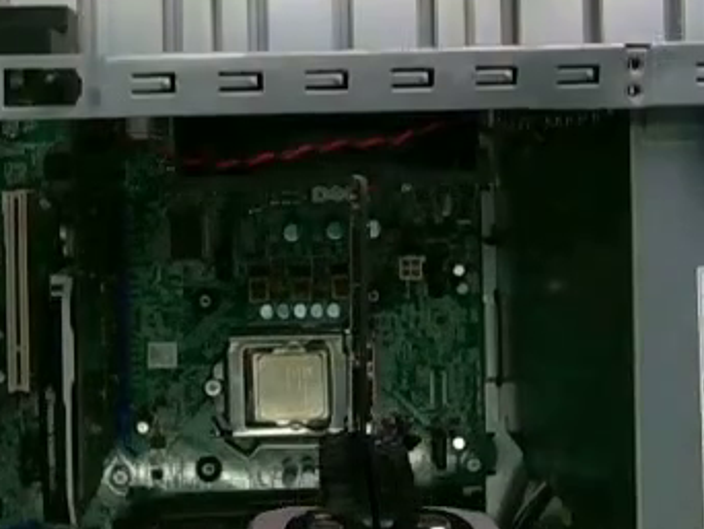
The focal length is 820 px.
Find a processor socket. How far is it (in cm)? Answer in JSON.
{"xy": [289, 381], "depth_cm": 36.3}
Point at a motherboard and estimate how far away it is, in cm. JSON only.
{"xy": [147, 309], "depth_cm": 36.7}
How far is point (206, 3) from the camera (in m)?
0.38
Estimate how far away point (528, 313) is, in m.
0.33
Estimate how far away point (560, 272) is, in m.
0.29
